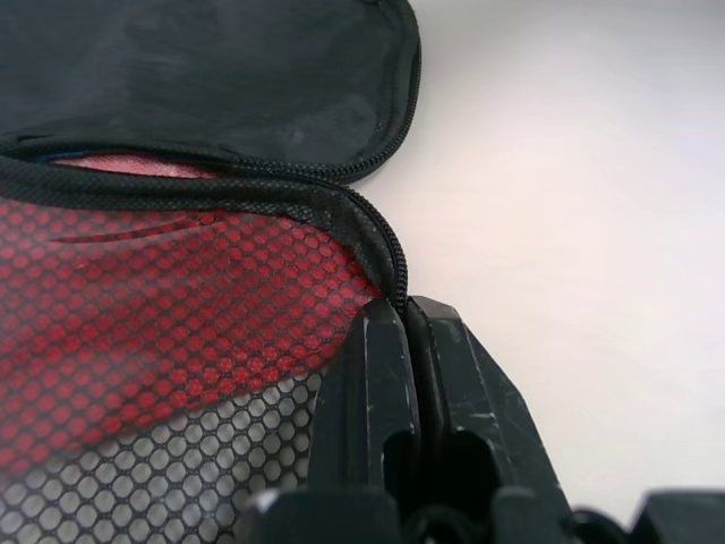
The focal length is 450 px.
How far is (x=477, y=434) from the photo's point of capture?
6.0 centimetres

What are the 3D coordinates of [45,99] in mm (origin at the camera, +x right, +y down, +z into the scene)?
(-87, -48, 120)

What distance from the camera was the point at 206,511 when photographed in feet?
0.253

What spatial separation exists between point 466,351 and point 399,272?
33 mm

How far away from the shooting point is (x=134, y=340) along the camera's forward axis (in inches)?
3.49

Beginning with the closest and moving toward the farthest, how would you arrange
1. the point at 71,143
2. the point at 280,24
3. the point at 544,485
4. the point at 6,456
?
the point at 544,485, the point at 6,456, the point at 71,143, the point at 280,24

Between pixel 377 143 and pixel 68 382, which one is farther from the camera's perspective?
pixel 377 143

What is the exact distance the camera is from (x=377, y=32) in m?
0.153

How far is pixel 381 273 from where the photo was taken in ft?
0.345

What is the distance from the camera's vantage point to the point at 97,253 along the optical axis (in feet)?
0.316

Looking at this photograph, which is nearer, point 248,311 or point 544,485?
point 544,485

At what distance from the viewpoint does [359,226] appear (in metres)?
0.108

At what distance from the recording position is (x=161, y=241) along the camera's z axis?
0.326 feet

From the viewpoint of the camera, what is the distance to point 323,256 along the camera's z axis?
0.346 feet

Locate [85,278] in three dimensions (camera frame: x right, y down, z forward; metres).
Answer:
(-0.059, 0.001, 0.093)

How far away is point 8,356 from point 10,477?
0.87 inches

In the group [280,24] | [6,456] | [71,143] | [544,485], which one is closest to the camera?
[544,485]

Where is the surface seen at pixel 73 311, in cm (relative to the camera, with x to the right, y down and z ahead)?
(-5.9, 0.8, 9.0)

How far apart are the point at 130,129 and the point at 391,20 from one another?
0.095 metres

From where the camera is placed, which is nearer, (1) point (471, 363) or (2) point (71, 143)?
(1) point (471, 363)

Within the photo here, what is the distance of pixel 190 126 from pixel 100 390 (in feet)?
0.234

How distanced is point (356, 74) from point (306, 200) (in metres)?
0.061

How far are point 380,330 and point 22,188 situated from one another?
0.086 m
